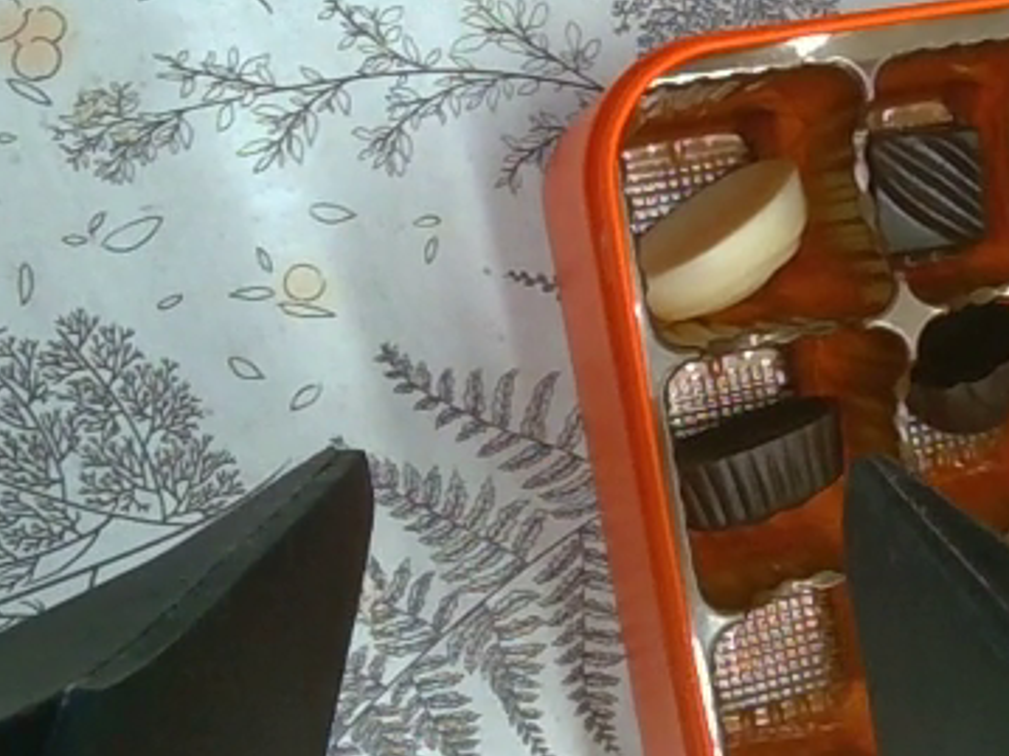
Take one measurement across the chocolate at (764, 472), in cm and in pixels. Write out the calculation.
Actual size ≈ 1.9 cm
Opposite edges: (744, 415), (778, 510)
Apparent size = √((778 − 744)² + (510 − 415)²) = 101 px
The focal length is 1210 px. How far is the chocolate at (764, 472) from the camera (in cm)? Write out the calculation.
Distance = focal length × actual size / apparent size = 1210 × 1.9 / 101 = 22.8 cm
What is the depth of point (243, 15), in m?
0.22
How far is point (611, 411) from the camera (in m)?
0.20
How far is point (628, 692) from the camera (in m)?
0.24
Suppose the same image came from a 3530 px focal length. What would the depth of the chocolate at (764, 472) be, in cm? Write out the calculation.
Distance = focal length × actual size / apparent size = 3530 × 1.9 / 101 = 66.4 cm
